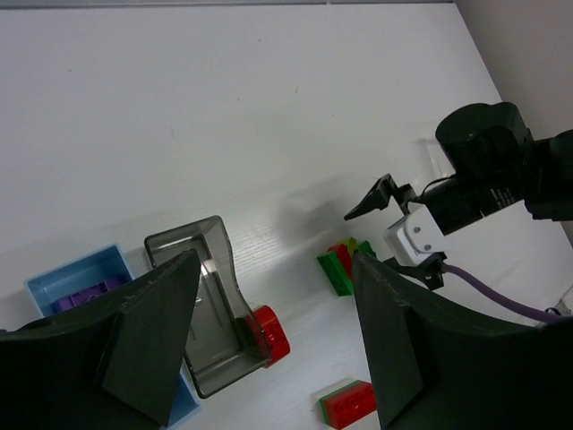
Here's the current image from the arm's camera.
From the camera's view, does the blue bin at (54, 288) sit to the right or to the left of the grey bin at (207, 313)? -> Left
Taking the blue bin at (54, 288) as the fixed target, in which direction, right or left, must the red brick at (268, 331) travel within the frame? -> Left
